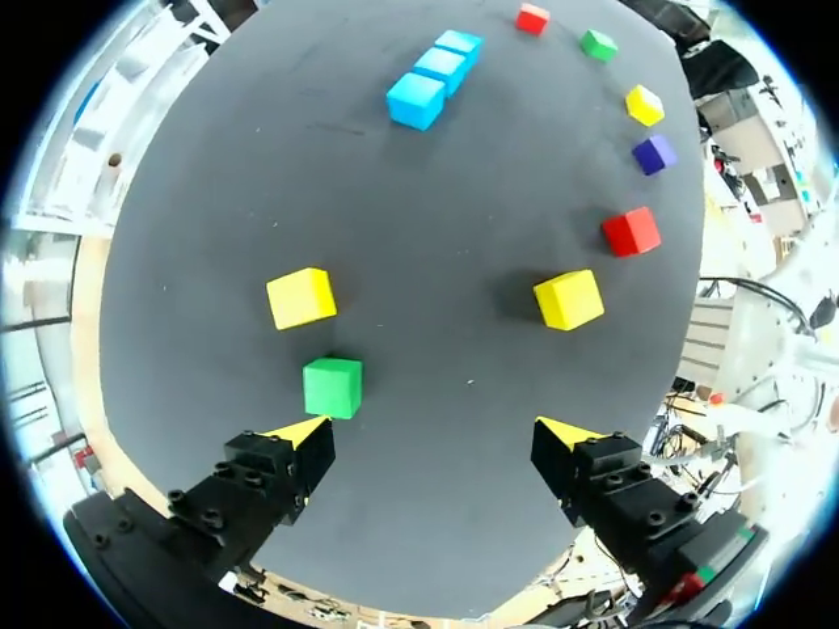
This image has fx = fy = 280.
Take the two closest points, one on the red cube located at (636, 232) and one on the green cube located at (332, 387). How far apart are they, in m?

0.201 m.

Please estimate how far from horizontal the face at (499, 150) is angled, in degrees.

0 deg.

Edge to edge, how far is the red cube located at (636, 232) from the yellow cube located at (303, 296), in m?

0.200 m.

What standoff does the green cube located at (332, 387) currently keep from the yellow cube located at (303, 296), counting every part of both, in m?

0.023 m.

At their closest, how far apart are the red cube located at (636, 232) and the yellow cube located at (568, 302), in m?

0.047 m.

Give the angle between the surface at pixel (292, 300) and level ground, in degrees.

1 deg.

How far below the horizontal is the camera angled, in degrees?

88 deg.

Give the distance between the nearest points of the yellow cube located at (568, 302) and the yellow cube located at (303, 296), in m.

0.126 m.

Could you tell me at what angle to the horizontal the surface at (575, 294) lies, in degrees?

2 deg.

